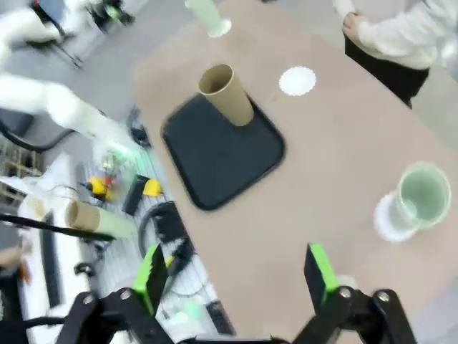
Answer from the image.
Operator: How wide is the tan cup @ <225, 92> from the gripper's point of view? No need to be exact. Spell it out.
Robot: eight centimetres
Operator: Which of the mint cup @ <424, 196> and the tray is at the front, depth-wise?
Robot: the mint cup
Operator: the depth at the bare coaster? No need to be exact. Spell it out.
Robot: sixty-three centimetres
